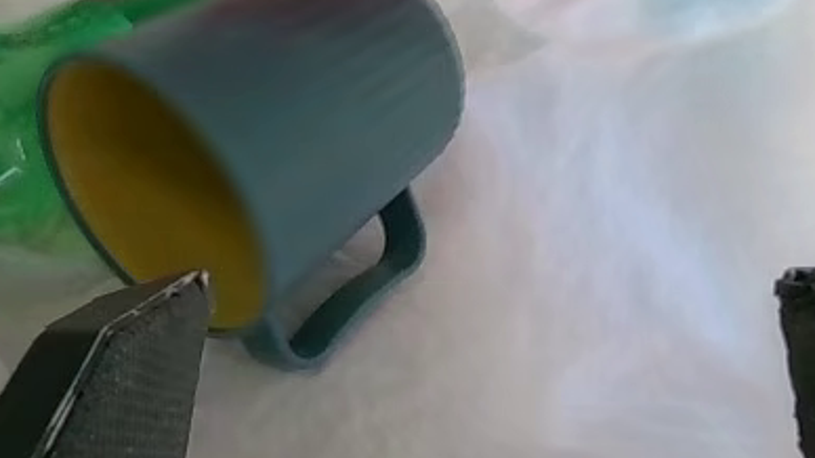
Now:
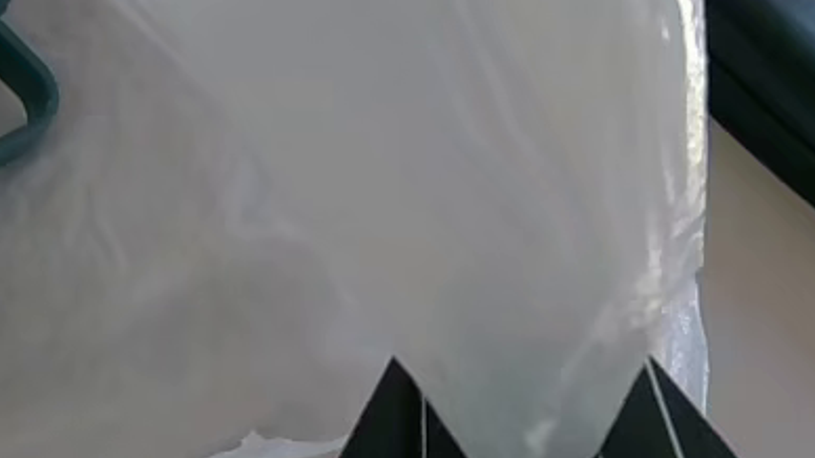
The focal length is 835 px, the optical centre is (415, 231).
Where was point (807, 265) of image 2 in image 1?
out of view
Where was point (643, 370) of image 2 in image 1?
on the gripper
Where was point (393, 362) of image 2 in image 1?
on the gripper
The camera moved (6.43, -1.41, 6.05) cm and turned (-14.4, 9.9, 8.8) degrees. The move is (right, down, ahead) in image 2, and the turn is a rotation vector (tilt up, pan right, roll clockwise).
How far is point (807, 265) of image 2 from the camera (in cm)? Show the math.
Match in image 1: out of view, so can't triangulate
Depth by eye ≈ 26.5 cm
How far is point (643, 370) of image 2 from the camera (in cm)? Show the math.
Match in image 1: it moves with the camera, so can't triangulate
Depth by eye ≈ 7.2 cm
